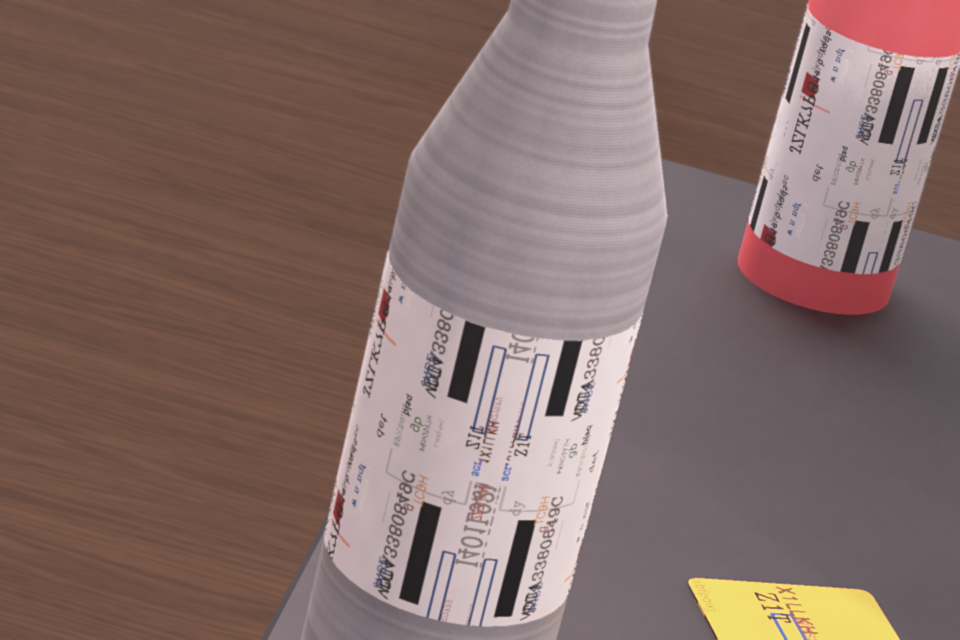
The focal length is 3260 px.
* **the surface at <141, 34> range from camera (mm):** 3710
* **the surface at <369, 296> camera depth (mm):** 3211
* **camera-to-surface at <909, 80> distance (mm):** 1028
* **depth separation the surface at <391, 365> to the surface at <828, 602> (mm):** 145
